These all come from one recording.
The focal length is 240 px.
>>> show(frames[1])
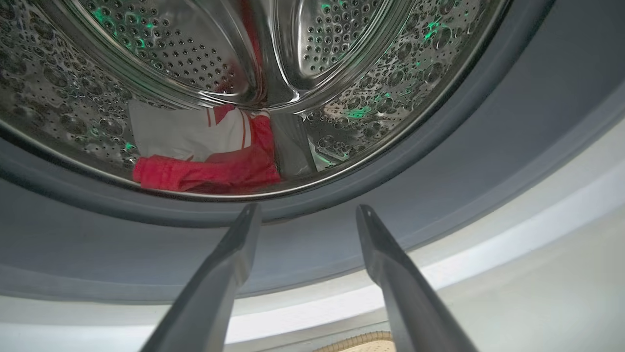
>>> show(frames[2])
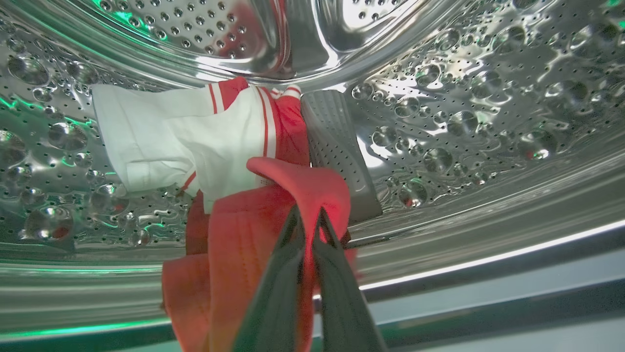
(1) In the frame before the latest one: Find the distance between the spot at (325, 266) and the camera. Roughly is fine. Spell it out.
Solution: Sixteen centimetres
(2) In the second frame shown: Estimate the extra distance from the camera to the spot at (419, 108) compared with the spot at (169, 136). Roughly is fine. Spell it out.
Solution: Four centimetres
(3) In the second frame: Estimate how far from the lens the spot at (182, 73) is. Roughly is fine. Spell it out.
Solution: Twenty-six centimetres
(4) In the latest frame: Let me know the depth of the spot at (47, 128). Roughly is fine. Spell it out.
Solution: Eighteen centimetres
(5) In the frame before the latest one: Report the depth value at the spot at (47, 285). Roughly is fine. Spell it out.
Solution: Twelve centimetres
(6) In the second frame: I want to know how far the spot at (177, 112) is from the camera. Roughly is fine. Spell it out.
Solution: Twenty-four centimetres
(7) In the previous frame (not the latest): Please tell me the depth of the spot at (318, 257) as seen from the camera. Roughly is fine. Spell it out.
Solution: Seventeen centimetres
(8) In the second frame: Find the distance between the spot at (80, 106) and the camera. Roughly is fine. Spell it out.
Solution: Twenty centimetres
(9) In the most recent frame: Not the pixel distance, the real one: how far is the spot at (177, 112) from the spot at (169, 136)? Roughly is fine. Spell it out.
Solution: Three centimetres
